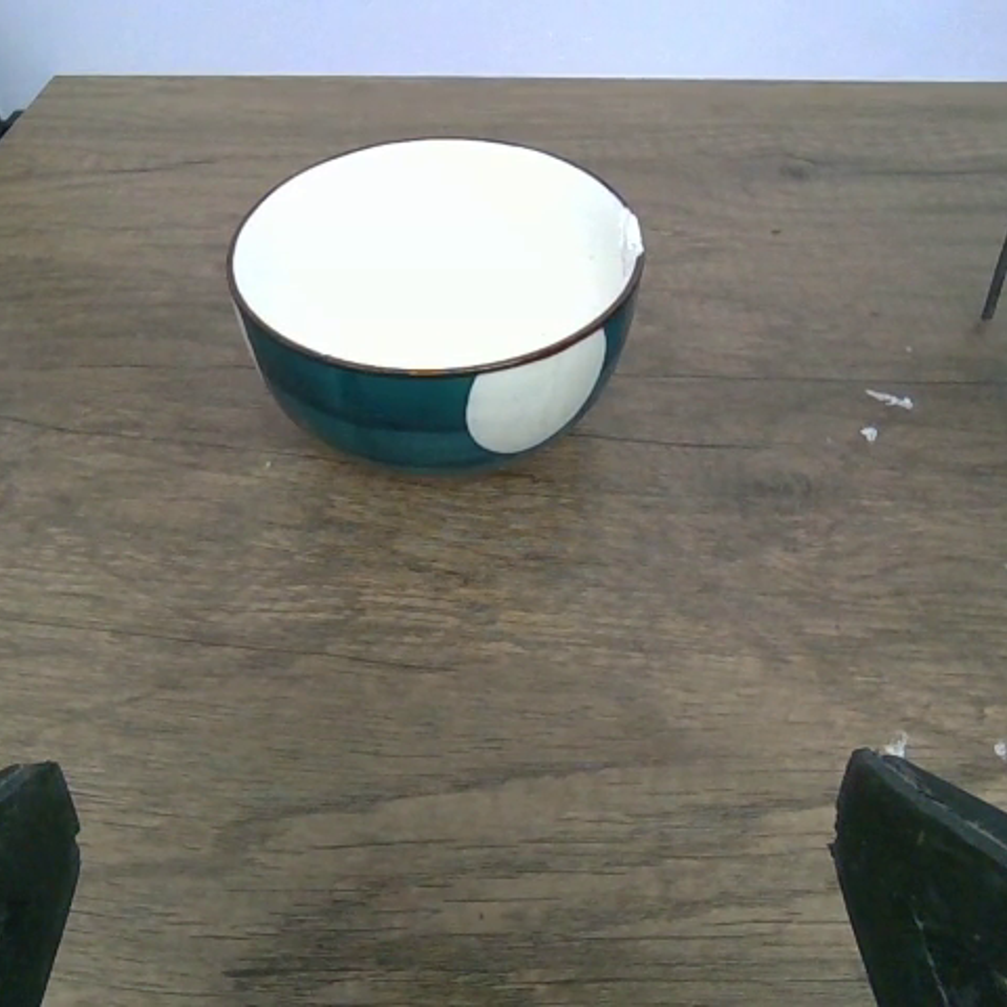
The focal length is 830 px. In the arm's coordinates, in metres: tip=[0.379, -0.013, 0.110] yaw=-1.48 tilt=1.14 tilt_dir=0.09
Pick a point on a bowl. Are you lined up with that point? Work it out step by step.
Bowl: pixel (433, 292)
Going straight down, the gripper lands at: (462, 984)
Offset right in the picture ~ -0.006 m
Offset up in the picture ~ 0.198 m
Picture right, in the arm's axes = (cos(yaw), sin(yaw)) = (cos(-1.48), sin(-1.48)) = (0.091, -0.996)
Picture up, in the arm's axes = (-sin(yaw), cos(yaw)) = (0.996, 0.091)
Move = offset right * picture right + offset up * picture up = -0.006 * (0.091, -0.996) + 0.198 * (0.996, 0.091) = (0.197, 0.024) m
New position = tip + move = (0.379, -0.013) + (0.197, 0.024) = (0.576, 0.011) m
Length of the move = sqrt(0.197**2 + 0.024**2) = 0.198 m
Lined up (within 0.02 m)? 0.198 >= 0.02, so no
